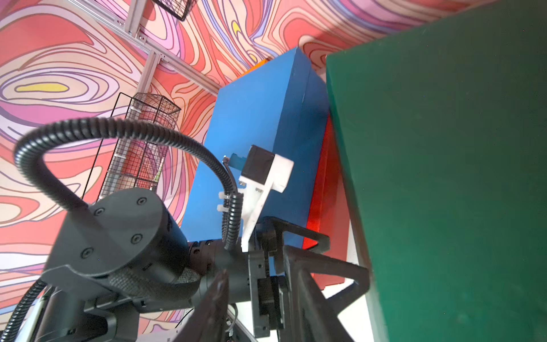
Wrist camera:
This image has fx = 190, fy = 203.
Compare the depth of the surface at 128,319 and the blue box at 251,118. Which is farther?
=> the blue box at 251,118
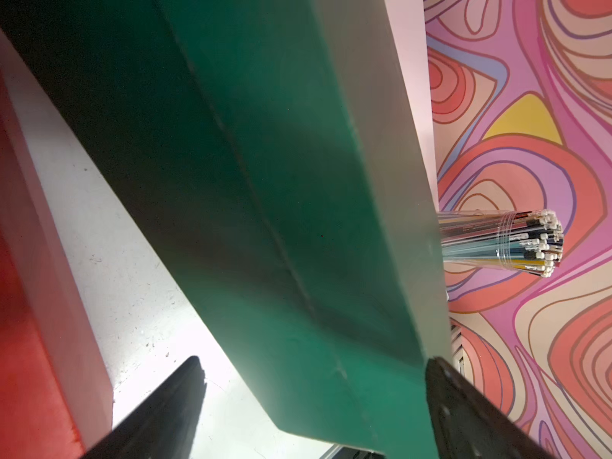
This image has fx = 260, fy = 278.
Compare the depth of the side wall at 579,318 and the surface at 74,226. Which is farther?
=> the side wall at 579,318
